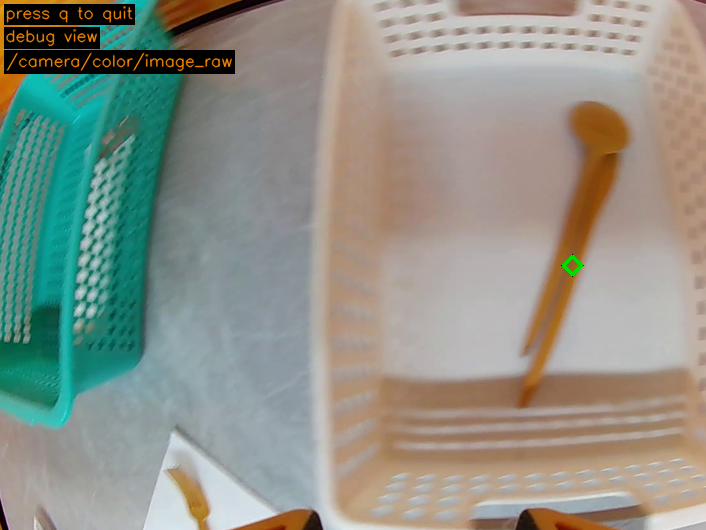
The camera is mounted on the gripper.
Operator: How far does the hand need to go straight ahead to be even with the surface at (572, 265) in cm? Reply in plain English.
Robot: About 16.7 cm.
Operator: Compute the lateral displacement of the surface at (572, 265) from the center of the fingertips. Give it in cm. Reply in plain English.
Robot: About 9.4 cm right.
